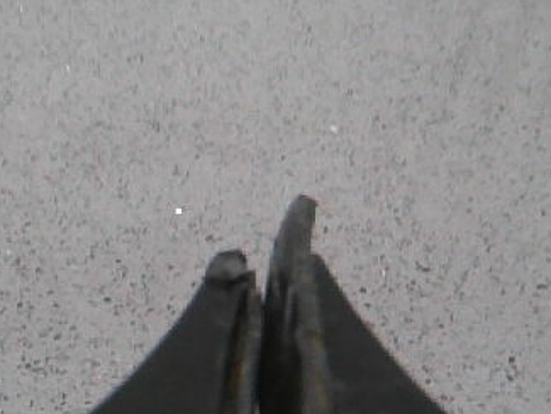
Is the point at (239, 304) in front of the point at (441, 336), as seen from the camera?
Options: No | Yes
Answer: Yes
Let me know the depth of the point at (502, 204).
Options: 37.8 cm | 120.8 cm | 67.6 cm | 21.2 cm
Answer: 37.8 cm
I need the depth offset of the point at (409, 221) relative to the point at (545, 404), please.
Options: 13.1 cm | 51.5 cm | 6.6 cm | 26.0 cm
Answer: 6.6 cm
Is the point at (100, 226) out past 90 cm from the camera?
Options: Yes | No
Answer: No
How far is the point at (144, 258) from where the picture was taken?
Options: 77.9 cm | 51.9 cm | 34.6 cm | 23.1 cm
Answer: 34.6 cm
